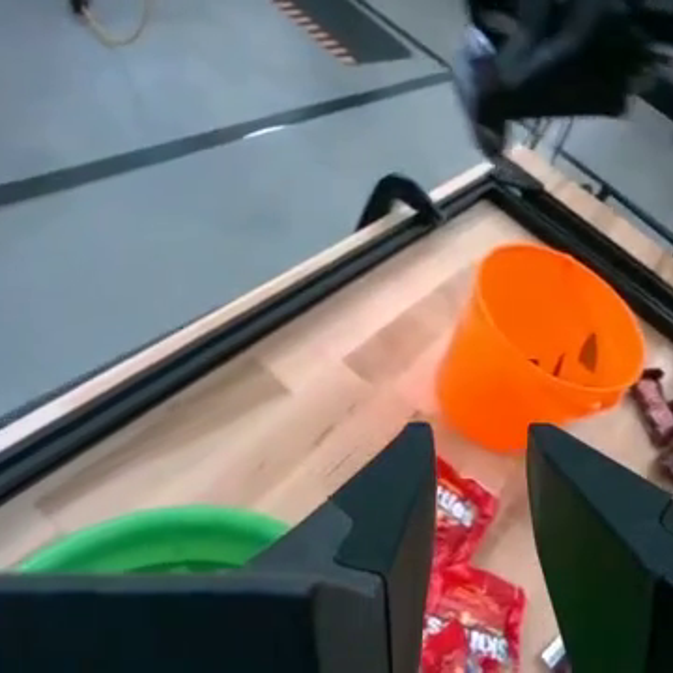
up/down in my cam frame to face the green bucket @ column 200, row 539 down
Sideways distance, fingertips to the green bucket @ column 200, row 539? left by 10.3 cm
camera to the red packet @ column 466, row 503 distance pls ~43.9 cm
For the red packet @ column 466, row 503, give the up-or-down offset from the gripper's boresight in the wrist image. down by 20.4 cm
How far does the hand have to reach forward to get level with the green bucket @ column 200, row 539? ~10.7 cm
